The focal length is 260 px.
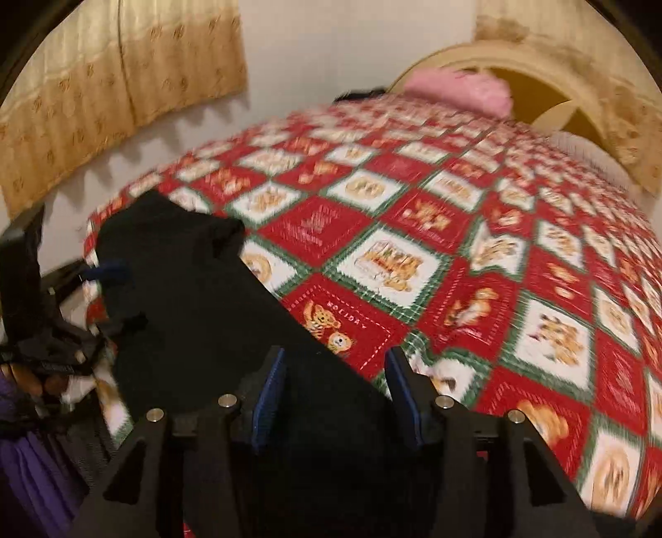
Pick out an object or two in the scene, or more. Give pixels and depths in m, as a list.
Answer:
- pants (215,315): 0.183 m

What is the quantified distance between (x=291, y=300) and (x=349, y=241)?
0.290 ft

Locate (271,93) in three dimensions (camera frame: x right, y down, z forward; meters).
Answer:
(-0.421, -1.292, 1.324)

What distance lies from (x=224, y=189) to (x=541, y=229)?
475mm

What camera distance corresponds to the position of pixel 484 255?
0.753 ft

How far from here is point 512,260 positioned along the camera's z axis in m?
0.222

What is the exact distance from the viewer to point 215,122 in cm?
119.0

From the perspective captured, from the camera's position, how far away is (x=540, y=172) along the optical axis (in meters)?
0.427

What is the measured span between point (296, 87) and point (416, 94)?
912mm

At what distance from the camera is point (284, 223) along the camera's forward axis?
275mm

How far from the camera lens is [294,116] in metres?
0.692

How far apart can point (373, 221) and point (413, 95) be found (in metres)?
1.289

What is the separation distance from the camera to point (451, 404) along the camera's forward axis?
7.1cm

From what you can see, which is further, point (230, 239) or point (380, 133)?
point (380, 133)

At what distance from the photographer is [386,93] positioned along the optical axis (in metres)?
1.476

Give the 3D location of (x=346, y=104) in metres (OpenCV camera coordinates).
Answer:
(0.053, -0.728, 0.844)

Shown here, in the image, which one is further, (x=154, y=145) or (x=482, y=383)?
(x=154, y=145)

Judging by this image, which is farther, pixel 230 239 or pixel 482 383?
pixel 230 239
